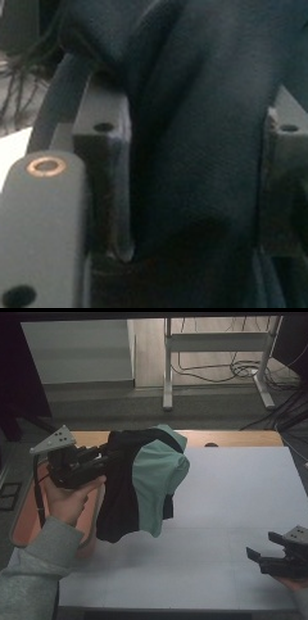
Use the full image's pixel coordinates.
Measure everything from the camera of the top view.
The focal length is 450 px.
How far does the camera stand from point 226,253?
0.095 metres

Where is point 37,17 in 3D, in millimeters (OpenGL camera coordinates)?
(-487, 575, -1844)

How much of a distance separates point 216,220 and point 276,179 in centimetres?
1.5

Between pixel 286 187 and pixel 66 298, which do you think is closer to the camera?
pixel 66 298

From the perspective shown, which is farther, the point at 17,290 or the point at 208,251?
the point at 208,251

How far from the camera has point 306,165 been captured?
0.088 meters

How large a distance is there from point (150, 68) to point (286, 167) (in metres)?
0.037

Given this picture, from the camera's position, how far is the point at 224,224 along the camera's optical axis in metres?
0.094

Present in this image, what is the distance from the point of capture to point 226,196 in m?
0.094

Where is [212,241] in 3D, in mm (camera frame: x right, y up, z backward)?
(12, -19, -95)

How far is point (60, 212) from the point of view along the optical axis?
0.067 meters

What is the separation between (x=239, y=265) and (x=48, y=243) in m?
0.049

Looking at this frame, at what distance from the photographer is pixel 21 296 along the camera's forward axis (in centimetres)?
5.5

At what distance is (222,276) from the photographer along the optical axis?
0.096 meters

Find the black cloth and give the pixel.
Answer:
(196,103)

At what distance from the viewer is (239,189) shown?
94 millimetres

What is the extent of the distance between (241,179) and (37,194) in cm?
4.3
